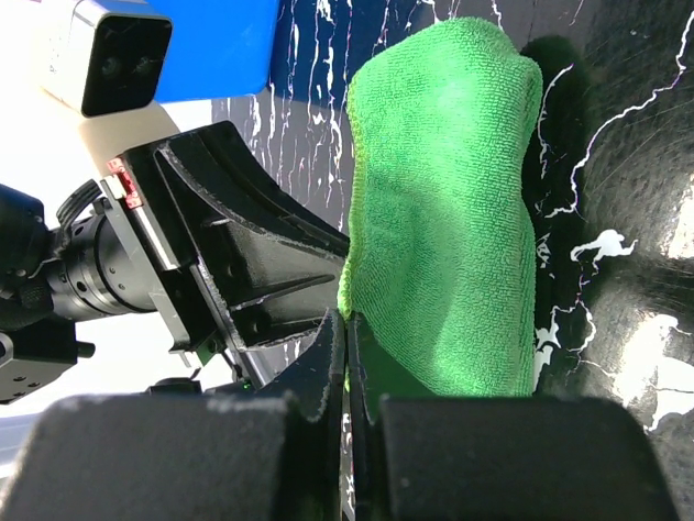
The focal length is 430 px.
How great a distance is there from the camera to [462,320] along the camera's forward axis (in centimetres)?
16.2

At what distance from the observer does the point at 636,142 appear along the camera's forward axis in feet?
0.440

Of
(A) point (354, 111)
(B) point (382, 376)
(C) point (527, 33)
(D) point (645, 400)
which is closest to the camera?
(B) point (382, 376)

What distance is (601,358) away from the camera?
152 millimetres

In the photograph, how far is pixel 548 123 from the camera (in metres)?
0.161

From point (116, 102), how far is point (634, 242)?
205 millimetres

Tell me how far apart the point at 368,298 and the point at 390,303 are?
0.45 inches

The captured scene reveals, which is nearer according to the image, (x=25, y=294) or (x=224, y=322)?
(x=224, y=322)

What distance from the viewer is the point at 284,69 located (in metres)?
0.387

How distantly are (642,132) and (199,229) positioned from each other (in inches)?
6.33

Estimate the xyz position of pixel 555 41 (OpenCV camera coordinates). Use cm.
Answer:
(7.6, -8.0, 15.4)

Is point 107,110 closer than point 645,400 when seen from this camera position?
No

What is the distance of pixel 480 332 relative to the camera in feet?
0.524

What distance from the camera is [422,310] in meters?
0.168

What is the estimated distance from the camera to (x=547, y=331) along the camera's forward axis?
171 mm

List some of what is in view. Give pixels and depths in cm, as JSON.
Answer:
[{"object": "towel", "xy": [447, 215], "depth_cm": 16.6}]

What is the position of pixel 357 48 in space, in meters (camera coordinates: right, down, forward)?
(0.007, -0.135, 0.274)

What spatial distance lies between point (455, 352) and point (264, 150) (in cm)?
35.9
